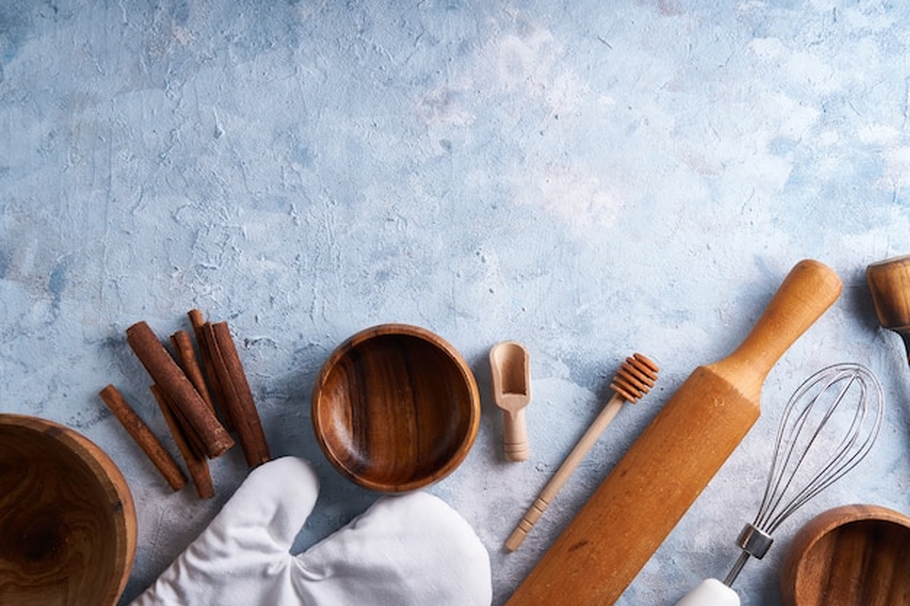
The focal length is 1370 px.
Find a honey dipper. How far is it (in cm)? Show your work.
Pixel: (622, 393)
Edges: (508, 548), (647, 359)
Size in the image = √((647 − 508)² + (548 − 359)²) = 235 px
True size ≈ 15.8 cm
Depth = focal length × true size / size in the image = 1370 × 15.8 / 235 = 92.1 cm
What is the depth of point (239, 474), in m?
0.928
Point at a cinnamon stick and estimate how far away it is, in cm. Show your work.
Pixel: (237, 393)
Edges: (214, 324), (260, 464)
Size in the image = √((260 − 214)² + (464 − 324)²) = 147 px
True size ≈ 9.8 cm
Depth = focal length × true size / size in the image = 1370 × 9.8 / 147 = 91.3 cm
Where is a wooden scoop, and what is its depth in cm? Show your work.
Pixel: (512, 396)
Edges: (508, 342), (518, 459)
Size in the image = √((518 − 508)² + (459 − 342)²) = 117 px
True size ≈ 7.9 cm
Depth = focal length × true size / size in the image = 1370 × 7.9 / 117 = 92.5 cm
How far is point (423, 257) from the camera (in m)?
0.935
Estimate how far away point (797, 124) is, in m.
0.949
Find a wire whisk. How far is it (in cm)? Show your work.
Pixel: (814, 448)
Edges: (727, 584), (867, 369)
Size in the image = √((867 − 727)² + (584 − 369)²) = 257 px
True size ≈ 17.7 cm
Depth = focal length × true size / size in the image = 1370 × 17.7 / 257 = 94.4 cm
